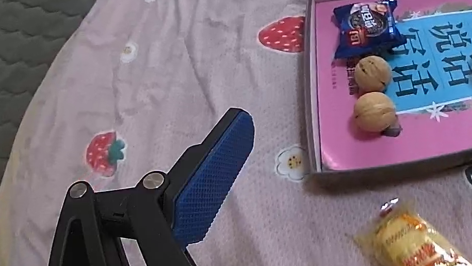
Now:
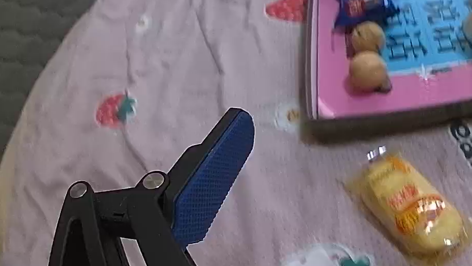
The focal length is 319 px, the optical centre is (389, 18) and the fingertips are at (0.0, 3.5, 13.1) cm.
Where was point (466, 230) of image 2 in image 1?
out of view
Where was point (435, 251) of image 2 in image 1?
out of view
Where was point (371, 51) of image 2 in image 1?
[378, 92]
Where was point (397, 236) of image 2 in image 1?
out of view
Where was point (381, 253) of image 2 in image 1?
out of view
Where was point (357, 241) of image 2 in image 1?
out of view
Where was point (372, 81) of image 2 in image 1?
[380, 125]
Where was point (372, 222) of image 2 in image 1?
out of view
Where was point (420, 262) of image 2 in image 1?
out of view
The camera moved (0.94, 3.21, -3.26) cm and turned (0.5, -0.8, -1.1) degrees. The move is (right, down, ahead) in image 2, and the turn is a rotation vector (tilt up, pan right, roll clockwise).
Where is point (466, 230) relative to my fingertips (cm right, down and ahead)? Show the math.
In image 1: out of view, so can't triangulate
Estimated depth ≈ 16.9 cm
Right of the camera ≈ 5.0 cm
Down from the camera ≈ 13.7 cm
Offset = (right, down, depth) - fingertips = (5.0, 13.7, 16.9) - (0.0, 3.5, 13.1) = (5.0, 10.2, 3.8) cm
Between the fingers? no
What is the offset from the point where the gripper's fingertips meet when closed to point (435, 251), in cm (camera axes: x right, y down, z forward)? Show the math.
In image 1: out of view, so can't triangulate
Estimated depth ≈ 16.0 cm
Right of the camera ≈ 2.9 cm
Down from the camera ≈ 14.6 cm
Offset = (right, down, depth) - fingertips = (2.9, 14.6, 16.0) - (0.0, 3.5, 13.1) = (2.9, 11.1, 2.9) cm
Between the fingers? no
